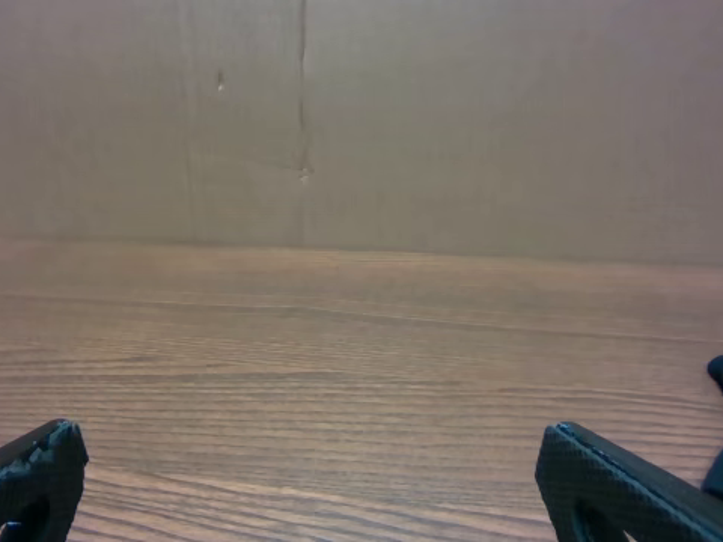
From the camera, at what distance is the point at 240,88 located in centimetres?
57.0

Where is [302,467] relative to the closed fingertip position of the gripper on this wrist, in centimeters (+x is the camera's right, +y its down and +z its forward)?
(-3.0, 9.5, 22.6)

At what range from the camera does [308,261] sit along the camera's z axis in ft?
2.007

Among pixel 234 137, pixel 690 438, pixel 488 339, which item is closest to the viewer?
pixel 690 438

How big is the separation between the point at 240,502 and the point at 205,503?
0.070ft

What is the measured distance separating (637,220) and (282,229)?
0.439 m

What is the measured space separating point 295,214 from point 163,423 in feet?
1.138

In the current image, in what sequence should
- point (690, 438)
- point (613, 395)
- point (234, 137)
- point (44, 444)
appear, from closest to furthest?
point (44, 444) < point (690, 438) < point (613, 395) < point (234, 137)

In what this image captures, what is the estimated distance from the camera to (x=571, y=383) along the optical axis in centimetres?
41.5

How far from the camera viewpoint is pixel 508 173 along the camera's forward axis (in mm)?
606

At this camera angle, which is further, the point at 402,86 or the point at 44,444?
the point at 402,86

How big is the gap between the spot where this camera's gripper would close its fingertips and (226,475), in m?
0.249

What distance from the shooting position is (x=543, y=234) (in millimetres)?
637

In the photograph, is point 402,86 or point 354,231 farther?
point 354,231

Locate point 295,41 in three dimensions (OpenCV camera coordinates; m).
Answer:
(-0.075, -0.261, 0.548)

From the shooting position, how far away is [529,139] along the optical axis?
0.588 m

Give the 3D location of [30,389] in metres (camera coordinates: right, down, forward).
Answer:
(-0.270, 0.097, 0.371)

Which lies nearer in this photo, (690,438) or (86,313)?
(690,438)

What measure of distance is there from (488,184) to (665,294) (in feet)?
0.731

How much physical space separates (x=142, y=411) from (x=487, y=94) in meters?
0.484

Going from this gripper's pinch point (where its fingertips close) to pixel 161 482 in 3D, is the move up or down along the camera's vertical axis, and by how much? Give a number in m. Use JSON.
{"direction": "down", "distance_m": 0.102}

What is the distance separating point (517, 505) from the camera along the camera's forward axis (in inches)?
11.99

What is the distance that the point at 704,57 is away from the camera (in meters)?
0.550

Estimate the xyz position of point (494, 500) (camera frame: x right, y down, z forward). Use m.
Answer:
(0.080, 0.140, 0.307)

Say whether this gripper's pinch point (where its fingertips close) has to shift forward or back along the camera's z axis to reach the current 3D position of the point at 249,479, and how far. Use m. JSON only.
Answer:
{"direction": "forward", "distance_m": 0.214}

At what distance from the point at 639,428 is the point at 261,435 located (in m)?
0.271

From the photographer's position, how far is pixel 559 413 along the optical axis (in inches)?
14.97
